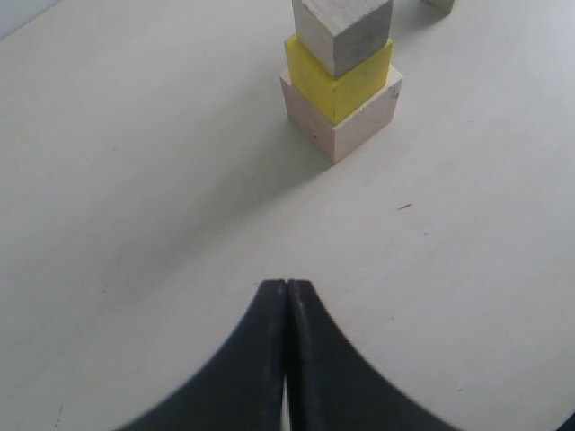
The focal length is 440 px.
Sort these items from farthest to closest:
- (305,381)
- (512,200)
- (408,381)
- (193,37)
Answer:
(193,37)
(512,200)
(408,381)
(305,381)

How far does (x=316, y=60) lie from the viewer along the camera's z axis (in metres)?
0.339

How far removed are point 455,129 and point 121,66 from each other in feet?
1.251

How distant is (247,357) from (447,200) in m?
0.390

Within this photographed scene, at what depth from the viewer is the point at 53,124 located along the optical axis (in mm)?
508

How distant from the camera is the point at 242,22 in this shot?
0.525 meters

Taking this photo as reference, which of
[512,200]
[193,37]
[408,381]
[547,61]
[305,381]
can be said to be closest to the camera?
[305,381]

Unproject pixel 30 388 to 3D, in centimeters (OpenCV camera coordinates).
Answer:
(-23.8, 18.0, 41.7)

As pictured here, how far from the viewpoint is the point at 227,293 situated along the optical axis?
0.426 meters

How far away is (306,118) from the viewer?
42.9 centimetres

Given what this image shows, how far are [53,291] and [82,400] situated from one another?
0.109 metres

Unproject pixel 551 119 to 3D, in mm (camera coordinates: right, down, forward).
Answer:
(265, -76, 446)

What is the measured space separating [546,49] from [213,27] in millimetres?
368

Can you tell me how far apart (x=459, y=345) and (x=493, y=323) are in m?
0.036

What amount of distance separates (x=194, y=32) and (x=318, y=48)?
0.855 feet

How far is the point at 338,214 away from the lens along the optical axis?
17.29 inches

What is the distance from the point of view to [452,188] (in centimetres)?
43.5

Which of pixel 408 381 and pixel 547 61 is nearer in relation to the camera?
pixel 408 381

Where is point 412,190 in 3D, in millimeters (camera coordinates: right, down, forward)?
(126, -5, 438)

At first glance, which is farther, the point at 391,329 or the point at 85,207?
the point at 85,207

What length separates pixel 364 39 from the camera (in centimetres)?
31.0

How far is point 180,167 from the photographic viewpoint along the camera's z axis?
47.4 cm
